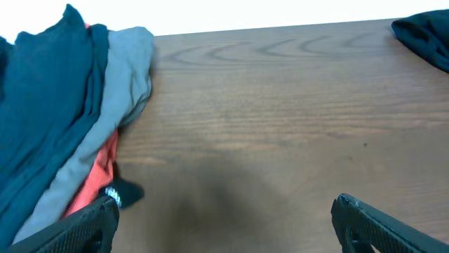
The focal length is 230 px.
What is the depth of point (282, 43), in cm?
51.7
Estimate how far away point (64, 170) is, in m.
0.243
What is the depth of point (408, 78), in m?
0.439
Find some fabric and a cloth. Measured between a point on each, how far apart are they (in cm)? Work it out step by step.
Fabric: pixel (100, 176), depth ≈ 25.7 cm
Cloth: pixel (127, 76), depth ≈ 36.0 cm
Gap across the image ≈ 13.6 cm
Depth gap = 36.0 − 25.7 = 10.3 cm
Straight-line distance = √(gap across the image² + depth gap²) = √(13.6² + 10.3²) = 17.1 cm
